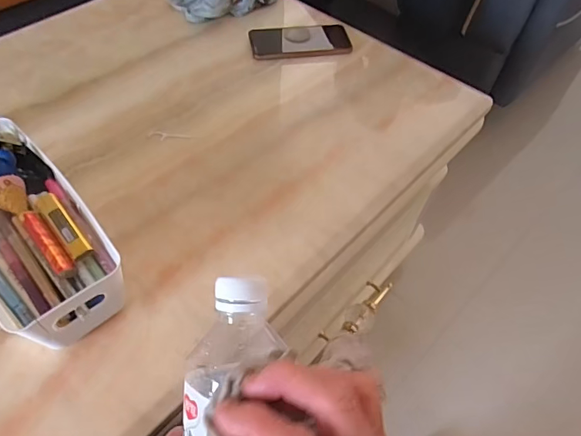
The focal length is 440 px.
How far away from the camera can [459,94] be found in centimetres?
65.7

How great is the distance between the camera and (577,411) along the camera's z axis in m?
1.782

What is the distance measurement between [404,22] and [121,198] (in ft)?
2.856

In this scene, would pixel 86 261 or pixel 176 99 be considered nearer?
pixel 86 261

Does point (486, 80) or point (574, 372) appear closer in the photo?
point (486, 80)

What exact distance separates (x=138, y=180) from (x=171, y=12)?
0.393 metres

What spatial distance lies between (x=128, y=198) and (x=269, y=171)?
0.572ft

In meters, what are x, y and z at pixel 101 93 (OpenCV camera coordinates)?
(-0.278, -0.182, 0.637)

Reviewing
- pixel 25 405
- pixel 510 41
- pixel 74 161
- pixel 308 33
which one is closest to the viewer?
pixel 25 405

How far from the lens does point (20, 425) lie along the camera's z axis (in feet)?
1.214

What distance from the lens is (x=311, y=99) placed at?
0.643 m

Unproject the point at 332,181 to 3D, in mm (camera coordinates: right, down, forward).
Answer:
(52, -46, 550)

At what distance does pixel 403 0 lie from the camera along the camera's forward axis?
1062 millimetres

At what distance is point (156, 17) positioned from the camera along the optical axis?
2.511 ft

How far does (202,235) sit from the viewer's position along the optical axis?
49.5 cm

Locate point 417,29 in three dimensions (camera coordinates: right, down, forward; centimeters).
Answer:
(31.5, -46.7, 110.0)

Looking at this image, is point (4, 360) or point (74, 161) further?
point (74, 161)

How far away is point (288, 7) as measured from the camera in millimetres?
799

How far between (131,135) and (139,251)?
0.191 metres

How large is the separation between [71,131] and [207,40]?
0.275 metres

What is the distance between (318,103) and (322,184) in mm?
154

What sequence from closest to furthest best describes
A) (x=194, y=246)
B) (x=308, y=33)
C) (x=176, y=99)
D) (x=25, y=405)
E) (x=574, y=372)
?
(x=25, y=405) < (x=194, y=246) < (x=176, y=99) < (x=308, y=33) < (x=574, y=372)

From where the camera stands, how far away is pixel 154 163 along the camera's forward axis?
0.559 m
